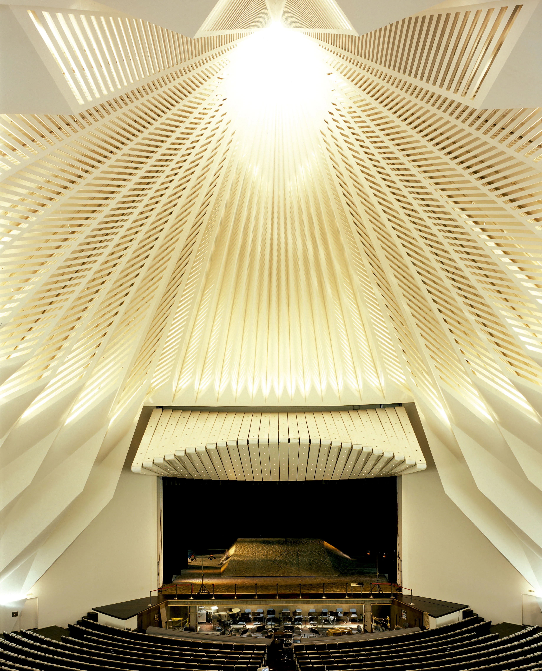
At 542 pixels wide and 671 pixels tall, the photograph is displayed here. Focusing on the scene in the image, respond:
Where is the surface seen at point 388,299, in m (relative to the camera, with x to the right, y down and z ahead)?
(3.02, -0.93, 13.08)

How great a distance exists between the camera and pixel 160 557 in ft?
56.1

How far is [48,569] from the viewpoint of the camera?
1534 cm

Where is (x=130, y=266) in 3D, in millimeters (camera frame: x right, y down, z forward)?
(-3003, -1469, 10938)

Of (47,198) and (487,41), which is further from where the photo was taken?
(47,198)

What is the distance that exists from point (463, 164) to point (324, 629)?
14.3 meters

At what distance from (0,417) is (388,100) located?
8756 millimetres

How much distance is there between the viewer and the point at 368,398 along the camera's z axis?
15.6 meters

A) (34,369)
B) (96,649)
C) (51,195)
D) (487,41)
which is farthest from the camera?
(96,649)

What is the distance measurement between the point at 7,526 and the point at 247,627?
27.2ft

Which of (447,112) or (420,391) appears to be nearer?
(447,112)

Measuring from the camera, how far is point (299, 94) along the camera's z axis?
10.2 meters

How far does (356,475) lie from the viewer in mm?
17203

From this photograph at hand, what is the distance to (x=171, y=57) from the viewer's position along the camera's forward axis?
728 cm

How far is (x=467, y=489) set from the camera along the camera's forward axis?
1462 cm

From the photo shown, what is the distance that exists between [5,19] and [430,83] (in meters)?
5.57

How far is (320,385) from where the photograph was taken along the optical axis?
51.9 ft

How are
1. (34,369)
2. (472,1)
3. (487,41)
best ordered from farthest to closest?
(34,369) > (487,41) > (472,1)

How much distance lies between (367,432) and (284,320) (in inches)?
164

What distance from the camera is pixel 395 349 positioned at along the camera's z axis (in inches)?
551

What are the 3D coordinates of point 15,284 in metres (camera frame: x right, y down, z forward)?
(-4.13, -0.82, 8.27)

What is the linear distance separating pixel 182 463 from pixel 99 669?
6081 millimetres

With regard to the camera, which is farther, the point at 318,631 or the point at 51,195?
the point at 318,631
